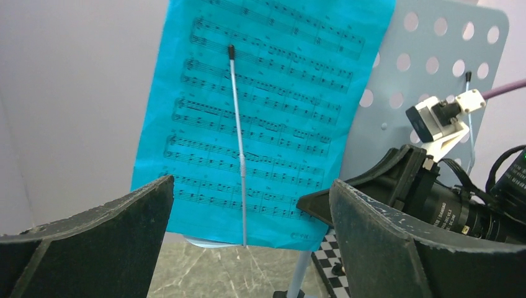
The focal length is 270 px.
> How far laterally do the gripper fingers have to travel to be aligned with the cyan sheet-music page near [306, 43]?
4.7 centimeters right.
> how far do I still have to push forward to be even with the cyan sheet-music page
16.5 centimeters.
